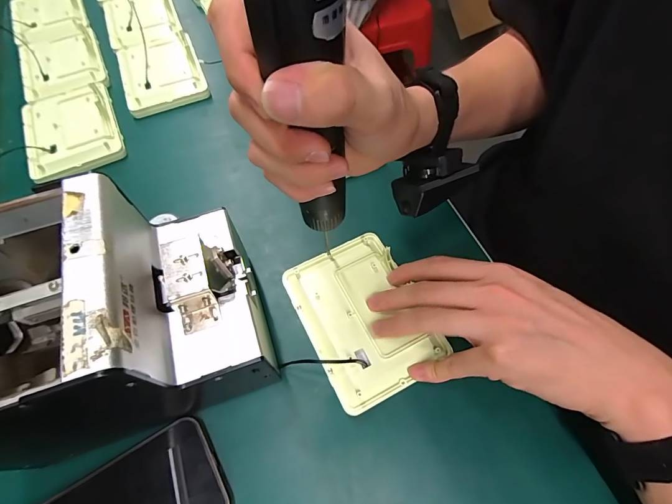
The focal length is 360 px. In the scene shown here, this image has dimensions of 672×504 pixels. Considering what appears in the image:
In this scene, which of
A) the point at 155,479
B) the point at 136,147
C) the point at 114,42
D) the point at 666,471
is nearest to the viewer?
the point at 666,471

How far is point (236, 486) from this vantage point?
259 mm

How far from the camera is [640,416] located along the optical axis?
0.196 m

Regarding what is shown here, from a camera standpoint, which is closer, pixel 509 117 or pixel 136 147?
pixel 509 117

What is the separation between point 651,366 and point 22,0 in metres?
0.865

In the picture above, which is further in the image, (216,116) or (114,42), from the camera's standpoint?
(114,42)

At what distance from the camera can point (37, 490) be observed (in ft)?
0.842

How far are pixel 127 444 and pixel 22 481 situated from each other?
0.082 meters

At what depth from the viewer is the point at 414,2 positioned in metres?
0.945

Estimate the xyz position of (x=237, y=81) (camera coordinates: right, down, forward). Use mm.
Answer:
(-43, -74, 156)

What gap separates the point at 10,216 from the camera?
212mm

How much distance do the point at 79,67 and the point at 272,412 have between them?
499 millimetres

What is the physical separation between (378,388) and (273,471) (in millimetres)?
99

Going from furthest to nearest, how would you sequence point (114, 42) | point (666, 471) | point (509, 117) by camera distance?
point (114, 42) > point (509, 117) > point (666, 471)

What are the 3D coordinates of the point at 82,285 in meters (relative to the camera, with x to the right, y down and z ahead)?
(-0.126, 0.017, 0.178)

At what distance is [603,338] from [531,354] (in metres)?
0.045

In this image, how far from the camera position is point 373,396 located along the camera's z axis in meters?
0.278

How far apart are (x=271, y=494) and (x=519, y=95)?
1.238ft

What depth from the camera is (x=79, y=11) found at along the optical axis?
532 millimetres

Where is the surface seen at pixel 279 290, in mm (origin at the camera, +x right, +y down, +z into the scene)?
(-52, 36, 332)

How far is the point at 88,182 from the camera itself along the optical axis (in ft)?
0.687

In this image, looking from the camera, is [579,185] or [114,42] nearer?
[579,185]

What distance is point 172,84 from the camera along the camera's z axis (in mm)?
447
